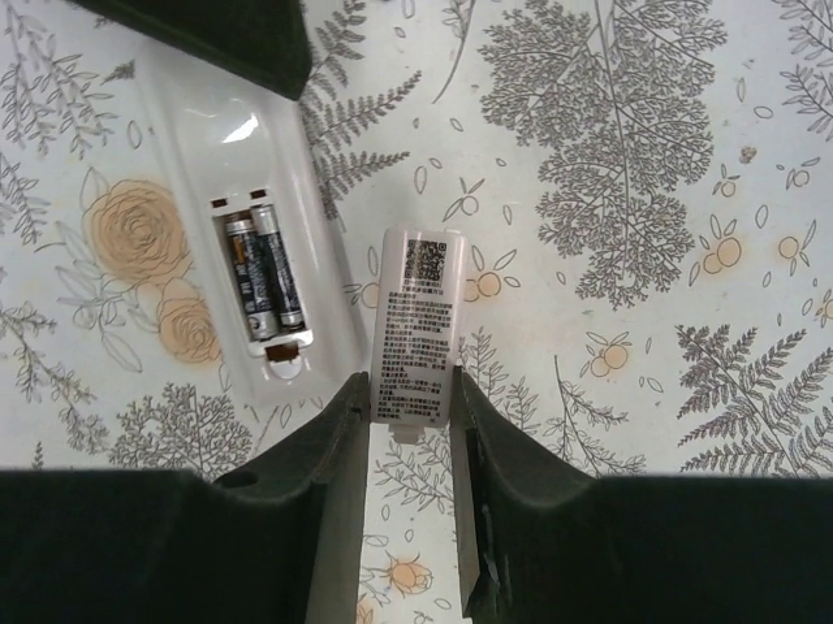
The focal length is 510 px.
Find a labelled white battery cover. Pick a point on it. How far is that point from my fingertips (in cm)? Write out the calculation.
Where the fingertips would meet: at (412, 383), depth ≈ 14.9 cm
Labelled white battery cover: at (423, 263), depth ≈ 13.9 cm
Forward = object depth − fingertip depth = 13.9 − 14.9 = -1.0 cm
Right of the fingertips ≈ 0.3 cm
Down from the fingertips ≈ -3.4 cm
Straight-line distance = √(forward² + right² + down²) = √((-1.0)² + 0.3² + (-3.4)²) = 3.6 cm
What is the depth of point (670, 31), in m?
0.182
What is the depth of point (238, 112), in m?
0.174
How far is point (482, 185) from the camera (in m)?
0.192
